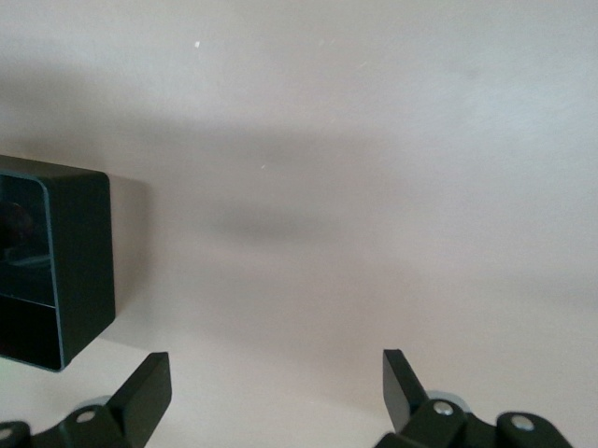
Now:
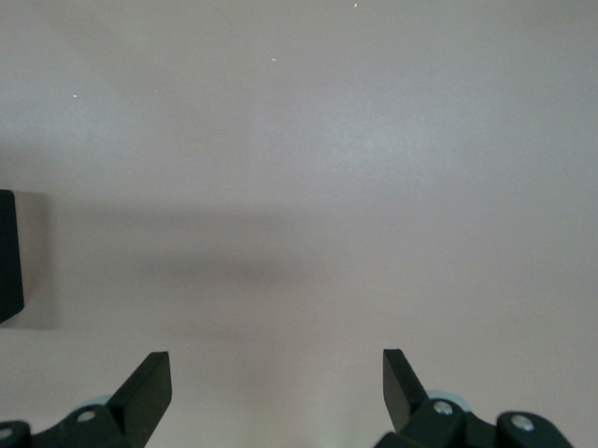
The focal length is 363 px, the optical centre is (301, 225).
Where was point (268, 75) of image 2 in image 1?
[521, 29]
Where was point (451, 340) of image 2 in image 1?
out of view
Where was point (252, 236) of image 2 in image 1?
[432, 286]
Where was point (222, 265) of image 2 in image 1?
[377, 318]
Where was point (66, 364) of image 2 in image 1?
hidden
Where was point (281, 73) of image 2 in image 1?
[548, 26]
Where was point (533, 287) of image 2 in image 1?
out of view
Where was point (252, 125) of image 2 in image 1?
[471, 117]
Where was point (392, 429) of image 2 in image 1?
on the gripper
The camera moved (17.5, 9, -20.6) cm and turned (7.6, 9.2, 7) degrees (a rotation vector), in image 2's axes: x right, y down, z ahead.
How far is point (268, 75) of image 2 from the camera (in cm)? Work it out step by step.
In image 1: (521, 29)
Lens distortion: small
Without the rotation = (521, 29) rotated by (-7.6, -9.2, -7) degrees = (419, 80)
Shift in x = 419 - 268 = 151 px
Pixels from centre = 419 - 301 = 118 px
Depth = (focal length * move right - pixels from centre * move ahead) / shift = (363 * 17.5 - 118 * (-20.6)) / 151 = (6352.5 - (-2430.8)) / 151 = 8783.3 / 151 = 58.2 cm
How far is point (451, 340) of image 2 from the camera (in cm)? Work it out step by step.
In image 1: out of view, so can't triangulate
Depth by eye ≈ 63.2 cm
